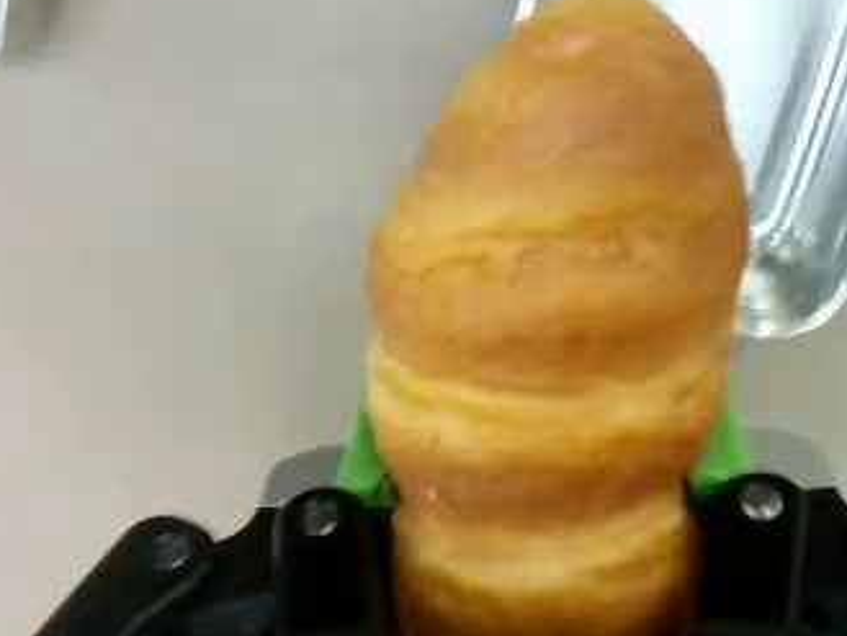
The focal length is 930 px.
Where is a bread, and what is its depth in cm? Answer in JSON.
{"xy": [559, 243], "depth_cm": 9.8}
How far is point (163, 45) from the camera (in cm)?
33.4
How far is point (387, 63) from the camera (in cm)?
33.4
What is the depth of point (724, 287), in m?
0.107
